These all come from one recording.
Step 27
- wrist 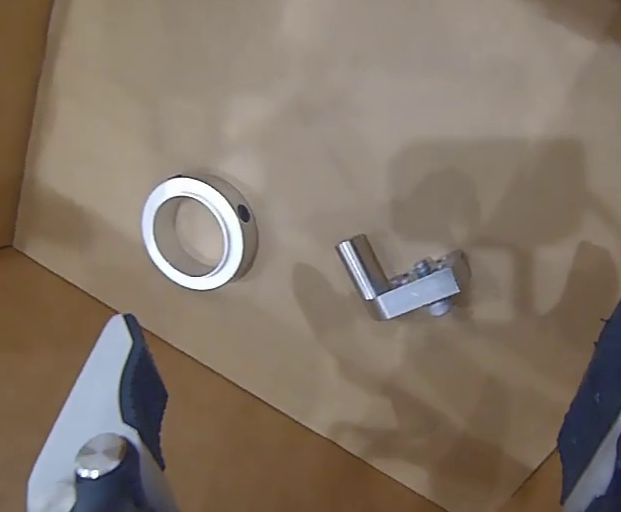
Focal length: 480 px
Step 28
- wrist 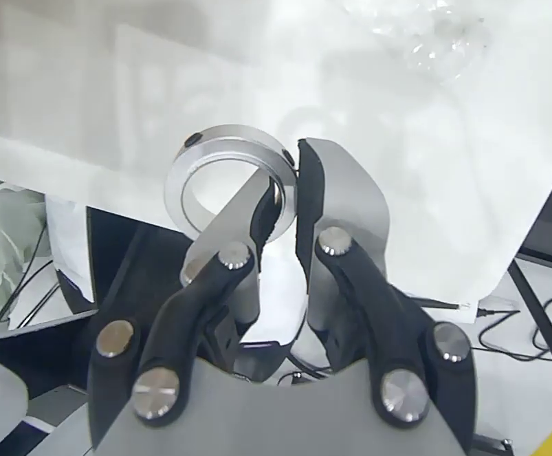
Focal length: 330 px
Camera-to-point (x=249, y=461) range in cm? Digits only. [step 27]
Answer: 20.8
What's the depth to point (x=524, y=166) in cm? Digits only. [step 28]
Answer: 19.8
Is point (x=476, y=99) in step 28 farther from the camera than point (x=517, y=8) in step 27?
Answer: Yes.
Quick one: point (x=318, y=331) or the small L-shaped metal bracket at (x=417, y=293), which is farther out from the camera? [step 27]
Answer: point (x=318, y=331)
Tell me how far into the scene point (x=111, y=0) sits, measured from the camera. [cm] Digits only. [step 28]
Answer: 20.7
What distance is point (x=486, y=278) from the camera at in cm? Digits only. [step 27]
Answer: 17.9
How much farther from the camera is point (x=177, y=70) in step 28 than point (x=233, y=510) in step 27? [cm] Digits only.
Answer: 3.7
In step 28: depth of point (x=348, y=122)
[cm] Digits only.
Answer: 21.3
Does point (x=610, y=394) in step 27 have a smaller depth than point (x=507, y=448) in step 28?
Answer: Yes.
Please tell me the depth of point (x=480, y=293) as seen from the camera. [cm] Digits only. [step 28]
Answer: 26.0
